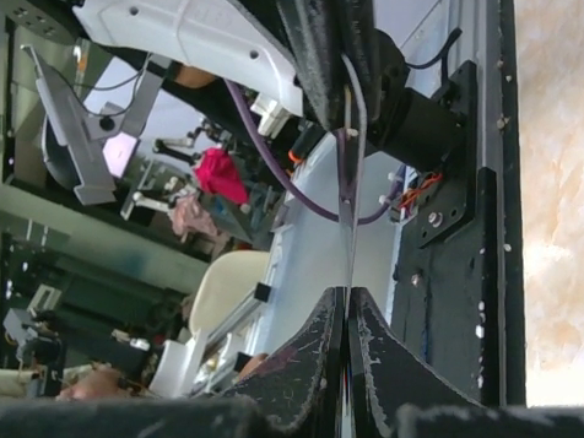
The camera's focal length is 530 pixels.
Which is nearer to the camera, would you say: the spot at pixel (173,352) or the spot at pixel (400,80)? spot at pixel (400,80)
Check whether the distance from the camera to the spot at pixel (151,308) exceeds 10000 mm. nope
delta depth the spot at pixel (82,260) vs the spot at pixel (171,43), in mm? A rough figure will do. 5321
